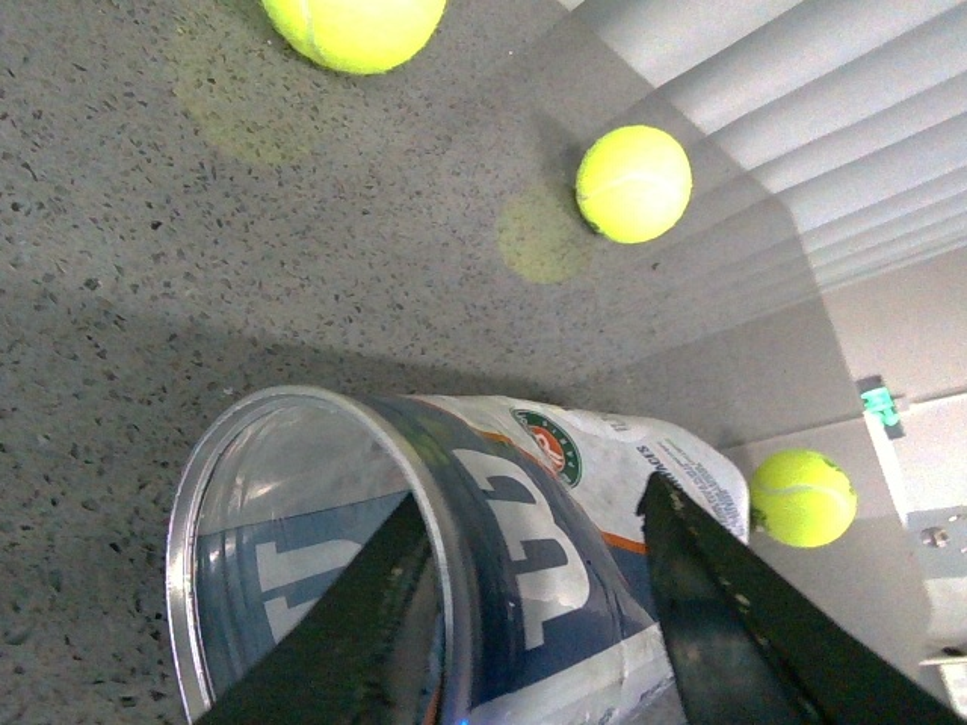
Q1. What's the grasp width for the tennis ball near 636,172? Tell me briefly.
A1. The tennis ball near 636,172: about 2.5 in.

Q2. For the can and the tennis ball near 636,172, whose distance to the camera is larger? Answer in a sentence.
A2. The tennis ball is more distant.

